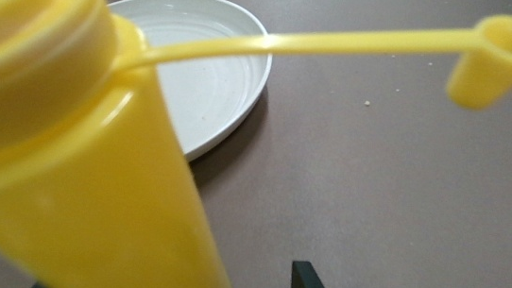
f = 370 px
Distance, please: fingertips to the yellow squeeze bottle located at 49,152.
approx. 4.9 inches
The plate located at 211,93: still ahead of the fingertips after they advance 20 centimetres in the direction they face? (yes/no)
no
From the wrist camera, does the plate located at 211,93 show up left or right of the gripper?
right
